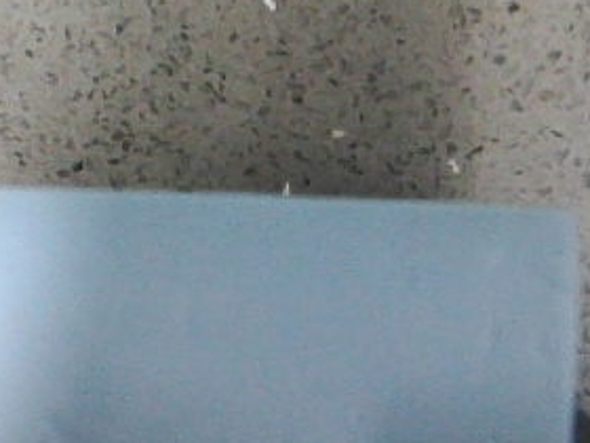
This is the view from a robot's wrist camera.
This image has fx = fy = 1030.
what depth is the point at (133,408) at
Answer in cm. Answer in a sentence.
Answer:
It's 8.4 centimeters away.
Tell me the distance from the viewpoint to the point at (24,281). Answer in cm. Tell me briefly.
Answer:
Looks like 8.4 centimeters.
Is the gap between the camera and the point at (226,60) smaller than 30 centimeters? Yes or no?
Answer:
Yes.
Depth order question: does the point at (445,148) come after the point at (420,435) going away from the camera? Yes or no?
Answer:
Yes.
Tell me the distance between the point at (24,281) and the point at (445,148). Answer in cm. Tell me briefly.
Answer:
About 13.2 centimeters apart.
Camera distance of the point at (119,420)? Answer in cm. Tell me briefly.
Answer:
Around 8.4 centimeters.
